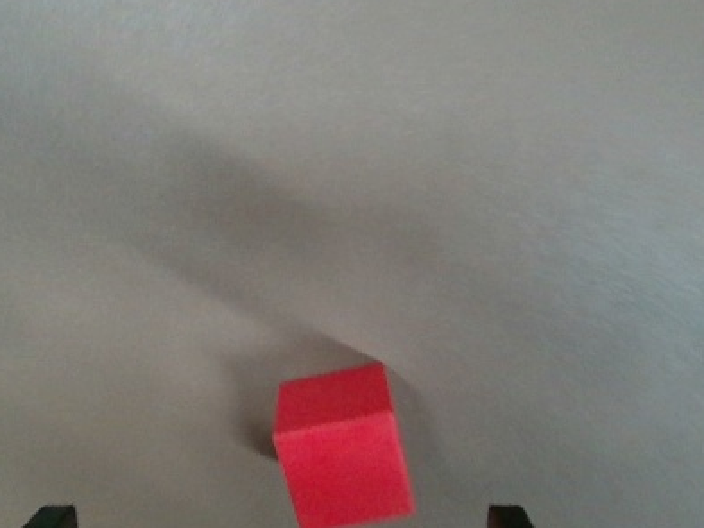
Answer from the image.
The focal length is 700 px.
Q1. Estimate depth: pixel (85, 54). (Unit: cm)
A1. 17.8 centimetres.

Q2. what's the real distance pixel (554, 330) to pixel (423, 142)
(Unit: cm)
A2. 6.6 centimetres.

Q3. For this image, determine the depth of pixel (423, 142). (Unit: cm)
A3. 18.6 centimetres.

